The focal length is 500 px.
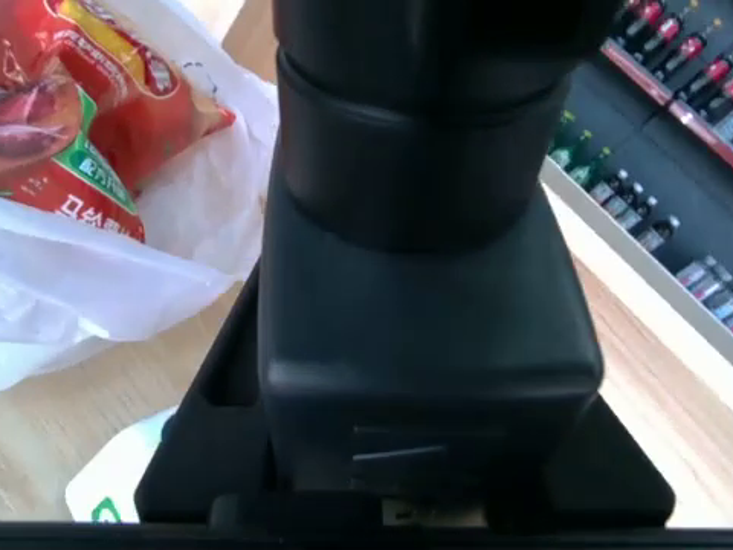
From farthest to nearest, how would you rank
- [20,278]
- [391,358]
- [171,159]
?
[171,159]
[20,278]
[391,358]

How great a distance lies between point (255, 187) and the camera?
32.6cm

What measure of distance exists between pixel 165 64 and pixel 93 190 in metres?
0.102

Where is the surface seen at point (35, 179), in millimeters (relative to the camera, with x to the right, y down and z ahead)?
(-128, -37, 184)

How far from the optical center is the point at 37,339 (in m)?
0.170

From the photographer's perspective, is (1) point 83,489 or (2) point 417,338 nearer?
(2) point 417,338

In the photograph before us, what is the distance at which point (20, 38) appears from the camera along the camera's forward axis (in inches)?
8.69

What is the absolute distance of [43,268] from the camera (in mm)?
159

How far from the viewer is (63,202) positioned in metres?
0.191

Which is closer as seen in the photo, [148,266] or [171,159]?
[148,266]

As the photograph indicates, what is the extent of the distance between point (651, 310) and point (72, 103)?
0.982 ft

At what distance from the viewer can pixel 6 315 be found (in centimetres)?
15.9

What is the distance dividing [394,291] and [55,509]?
0.630 ft

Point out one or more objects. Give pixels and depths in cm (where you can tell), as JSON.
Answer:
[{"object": "scanner", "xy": [113, 489], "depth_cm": 16.0}, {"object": "bottle", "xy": [608, 187]}]

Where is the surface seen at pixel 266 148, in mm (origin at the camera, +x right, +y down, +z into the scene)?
(-71, -90, 350)

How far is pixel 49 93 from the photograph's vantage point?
0.180 metres

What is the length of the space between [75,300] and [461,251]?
0.522ft

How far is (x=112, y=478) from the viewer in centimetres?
16.1
